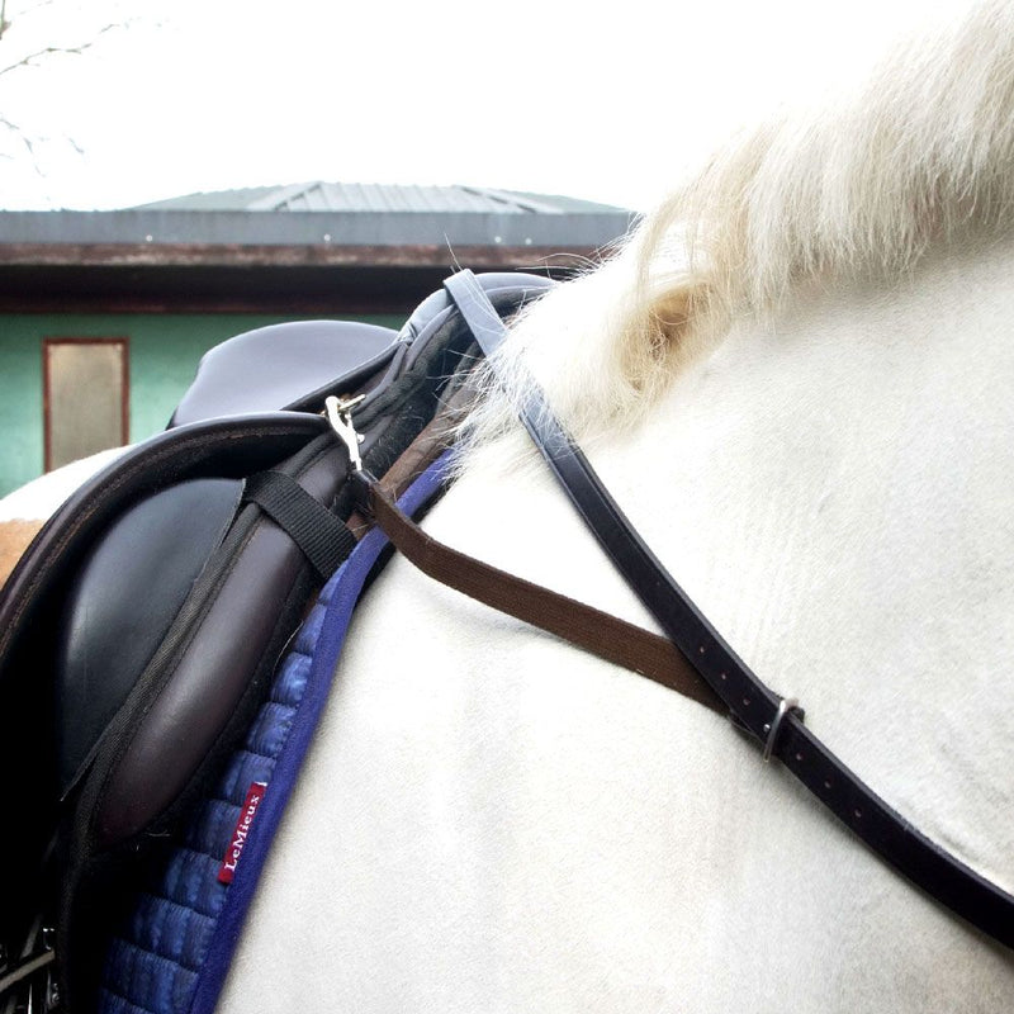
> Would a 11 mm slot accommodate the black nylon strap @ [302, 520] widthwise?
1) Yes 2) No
2) No
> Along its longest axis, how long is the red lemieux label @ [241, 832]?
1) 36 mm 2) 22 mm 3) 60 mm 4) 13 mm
3) 60 mm
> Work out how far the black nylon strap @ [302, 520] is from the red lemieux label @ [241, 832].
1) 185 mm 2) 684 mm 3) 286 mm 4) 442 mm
1) 185 mm
